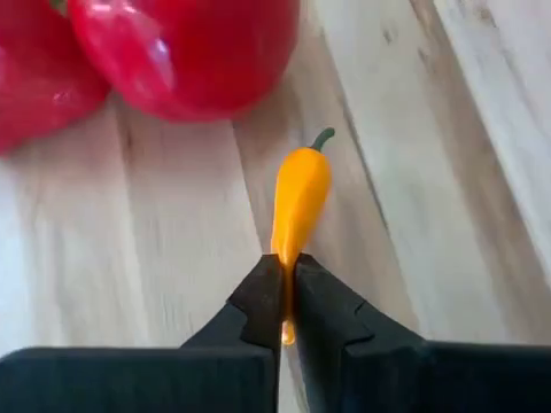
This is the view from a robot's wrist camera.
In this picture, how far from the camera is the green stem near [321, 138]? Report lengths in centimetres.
13.3

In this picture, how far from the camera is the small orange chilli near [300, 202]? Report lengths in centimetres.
10.9

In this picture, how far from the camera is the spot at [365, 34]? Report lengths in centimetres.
14.3

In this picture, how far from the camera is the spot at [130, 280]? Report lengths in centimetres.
12.7

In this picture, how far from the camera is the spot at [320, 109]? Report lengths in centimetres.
13.7

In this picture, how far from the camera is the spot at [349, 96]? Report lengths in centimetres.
13.8

